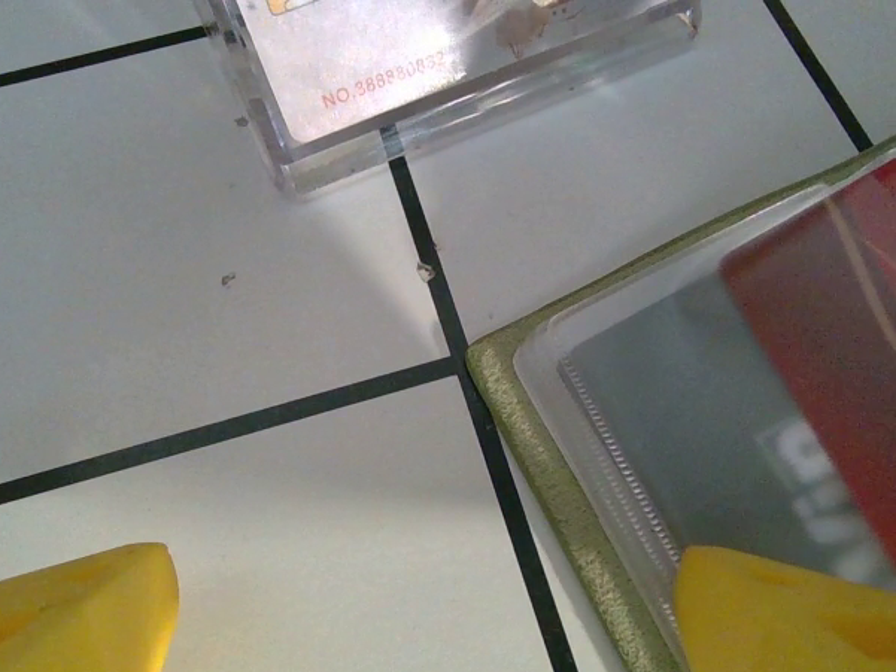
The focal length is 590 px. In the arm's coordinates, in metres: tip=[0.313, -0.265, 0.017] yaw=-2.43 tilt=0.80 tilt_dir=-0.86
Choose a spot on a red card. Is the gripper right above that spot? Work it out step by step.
Red card: at (837, 343)
Spot straight below the gripper: (424, 574)
Offset right in the picture: about 0.074 m
Offset up in the picture: about 0.039 m
Picture right, in the arm's axes = (cos(yaw), sin(yaw)) = (cos(-2.43), sin(-2.43)) = (-0.757, -0.653)
Picture up, in the arm's axes = (-sin(yaw), cos(yaw)) = (0.653, -0.757)
Move = offset right * picture right + offset up * picture up = 0.074 * (-0.757, -0.653) + 0.039 * (0.653, -0.757) = (-0.031, -0.078) m
Target = tip + move = (0.313, -0.265) + (-0.031, -0.078) = (0.282, -0.343) m
Distance to move = sqrt((-0.031)^2 + (-0.078)^2) = 0.084 m
Lined up (within 0.02 m)? 0.084 >= 0.02, so no
